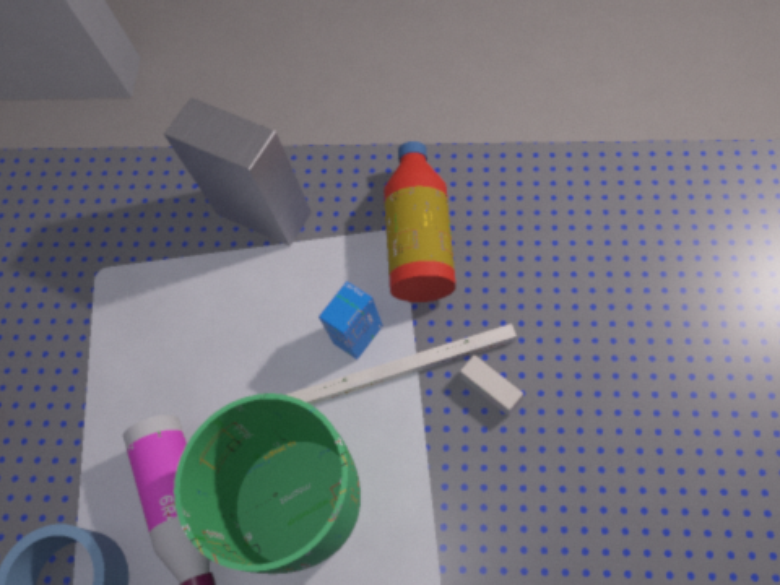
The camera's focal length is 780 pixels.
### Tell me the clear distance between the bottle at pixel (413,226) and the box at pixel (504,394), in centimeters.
7 cm

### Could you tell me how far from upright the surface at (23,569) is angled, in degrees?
0 deg

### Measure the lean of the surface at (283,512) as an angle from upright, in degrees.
90 deg

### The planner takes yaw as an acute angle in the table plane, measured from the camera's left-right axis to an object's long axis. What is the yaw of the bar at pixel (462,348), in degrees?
16 deg

